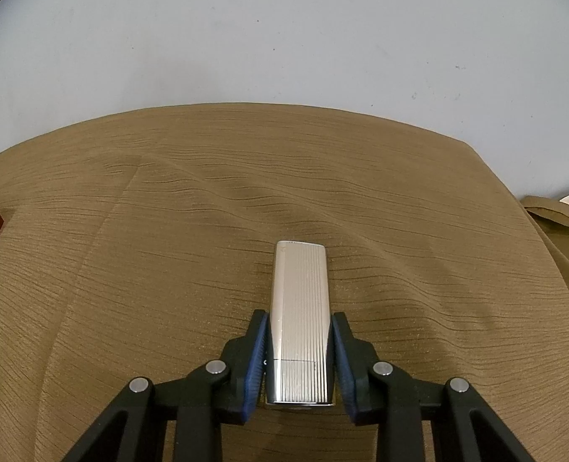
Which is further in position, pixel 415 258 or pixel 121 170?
pixel 121 170

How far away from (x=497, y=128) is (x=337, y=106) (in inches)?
11.99

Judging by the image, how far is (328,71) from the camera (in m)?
0.310

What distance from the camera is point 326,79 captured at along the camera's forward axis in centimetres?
31.9

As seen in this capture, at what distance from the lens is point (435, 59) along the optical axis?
0.877 feet

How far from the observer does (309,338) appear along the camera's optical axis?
9.8 cm

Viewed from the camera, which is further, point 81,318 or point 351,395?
point 81,318

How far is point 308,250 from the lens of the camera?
131mm

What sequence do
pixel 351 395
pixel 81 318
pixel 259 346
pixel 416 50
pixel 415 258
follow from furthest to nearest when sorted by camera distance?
1. pixel 416 50
2. pixel 415 258
3. pixel 81 318
4. pixel 259 346
5. pixel 351 395

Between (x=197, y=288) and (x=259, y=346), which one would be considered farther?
(x=197, y=288)

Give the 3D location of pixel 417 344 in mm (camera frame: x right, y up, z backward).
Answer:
(71, -60, -115)

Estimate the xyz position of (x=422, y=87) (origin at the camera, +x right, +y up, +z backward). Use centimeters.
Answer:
(20.4, 22.1, -30.4)

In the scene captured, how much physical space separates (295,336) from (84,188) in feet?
0.797

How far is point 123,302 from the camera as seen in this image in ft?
0.408

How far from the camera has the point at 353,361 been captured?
78 mm

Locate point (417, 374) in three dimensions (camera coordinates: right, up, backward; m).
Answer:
(0.067, -0.072, -0.103)

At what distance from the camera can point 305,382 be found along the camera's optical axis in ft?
0.280

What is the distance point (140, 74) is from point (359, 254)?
411 millimetres

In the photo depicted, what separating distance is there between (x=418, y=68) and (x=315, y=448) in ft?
1.418

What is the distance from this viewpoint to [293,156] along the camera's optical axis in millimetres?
235

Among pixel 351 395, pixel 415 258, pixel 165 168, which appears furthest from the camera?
pixel 165 168

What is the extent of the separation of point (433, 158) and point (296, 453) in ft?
1.051

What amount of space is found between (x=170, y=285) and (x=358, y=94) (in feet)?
1.144
